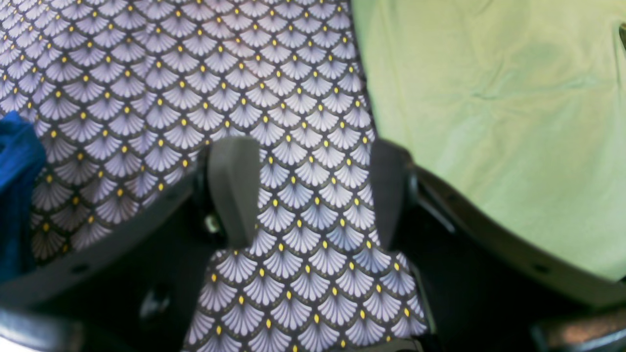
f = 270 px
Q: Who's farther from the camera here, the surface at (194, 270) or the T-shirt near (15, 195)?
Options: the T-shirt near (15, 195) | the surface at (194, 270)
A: the T-shirt near (15, 195)
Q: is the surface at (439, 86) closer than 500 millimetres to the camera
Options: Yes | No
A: Yes
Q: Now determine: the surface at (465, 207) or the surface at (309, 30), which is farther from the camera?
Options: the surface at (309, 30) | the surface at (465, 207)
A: the surface at (309, 30)
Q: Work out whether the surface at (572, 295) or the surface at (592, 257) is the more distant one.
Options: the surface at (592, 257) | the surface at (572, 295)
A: the surface at (592, 257)
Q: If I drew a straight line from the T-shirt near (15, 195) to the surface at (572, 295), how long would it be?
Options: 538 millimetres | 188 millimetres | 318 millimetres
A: 318 millimetres
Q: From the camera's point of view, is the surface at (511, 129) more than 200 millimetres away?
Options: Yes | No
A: Yes
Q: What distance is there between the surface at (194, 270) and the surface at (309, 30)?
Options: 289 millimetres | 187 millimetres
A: 289 millimetres
